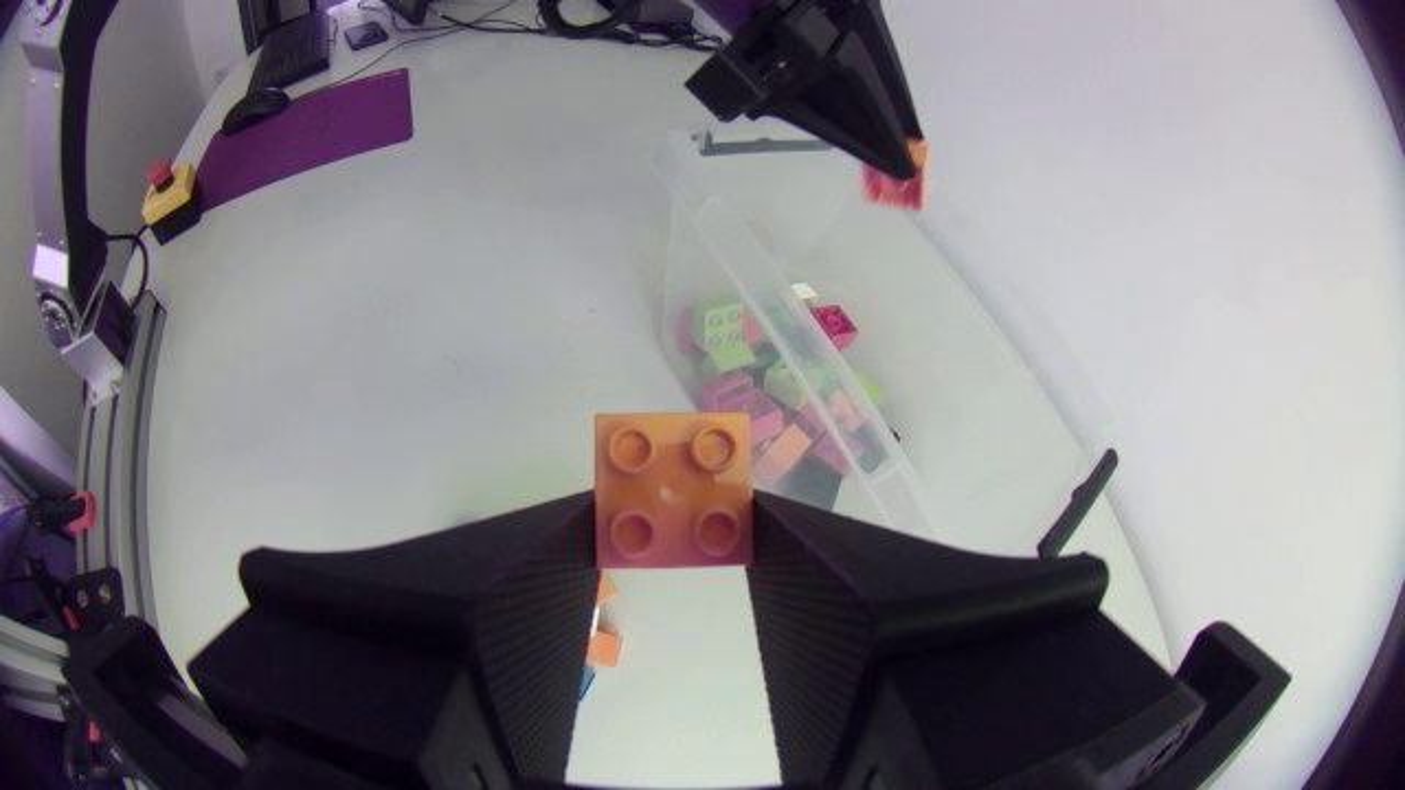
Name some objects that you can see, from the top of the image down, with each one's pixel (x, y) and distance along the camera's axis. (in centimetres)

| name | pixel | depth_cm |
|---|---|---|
| purple mouse pad | [319, 128] | 47.9 |
| light green toy brick | [716, 321] | 28.1 |
| pink toy brick | [833, 321] | 38.1 |
| light green toy brick | [727, 356] | 28.2 |
| light green toy brick | [780, 382] | 23.5 |
| pink toy brick | [732, 391] | 29.6 |
| clear plastic bin | [890, 396] | 37.6 |
| pink toy brick | [844, 413] | 18.0 |
| pink toy brick | [767, 418] | 26.3 |
| pink toy brick | [793, 442] | 24.4 |

